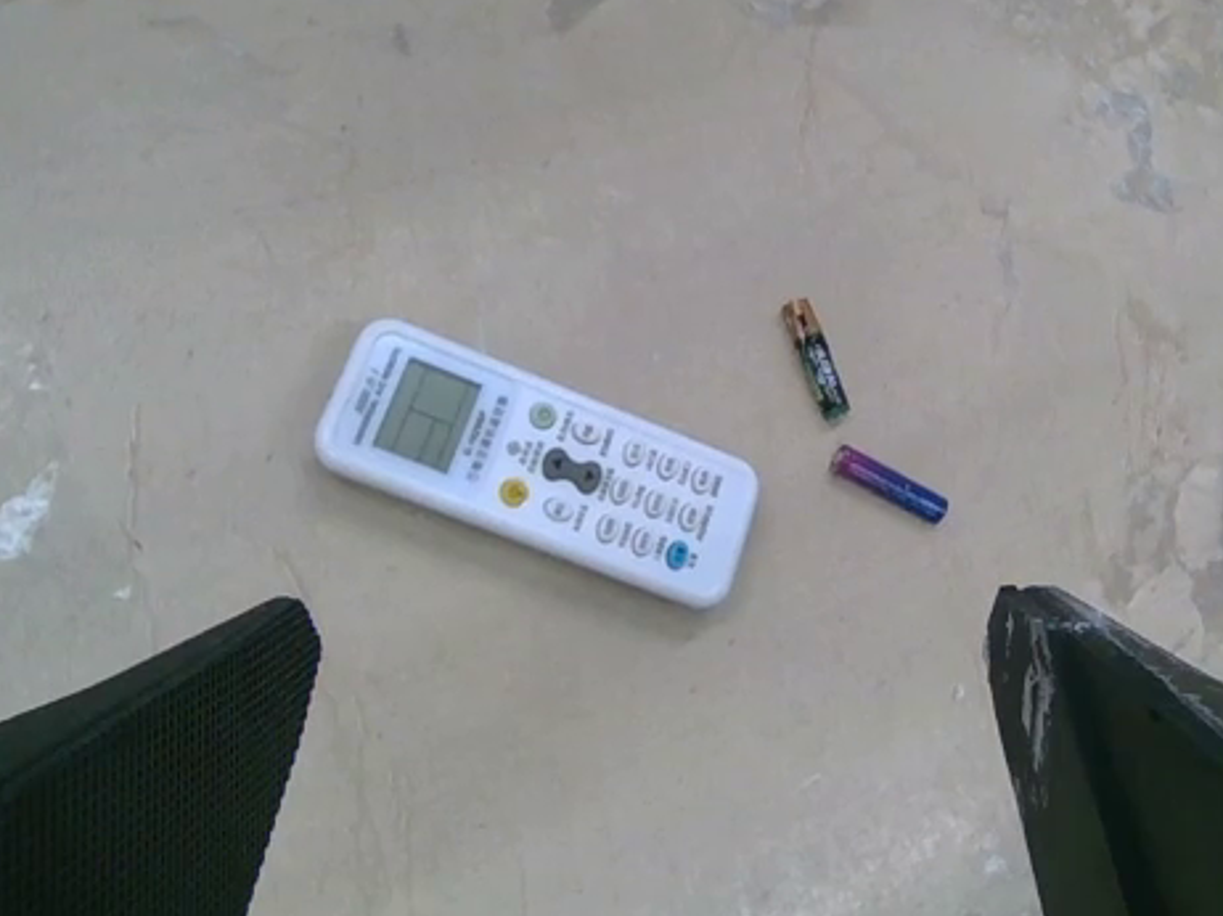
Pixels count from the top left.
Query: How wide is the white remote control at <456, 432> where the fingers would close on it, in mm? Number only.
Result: 48
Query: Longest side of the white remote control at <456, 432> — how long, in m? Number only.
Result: 0.130
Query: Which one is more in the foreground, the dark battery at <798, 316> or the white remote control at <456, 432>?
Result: white remote control
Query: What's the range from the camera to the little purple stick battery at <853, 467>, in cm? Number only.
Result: 39.1
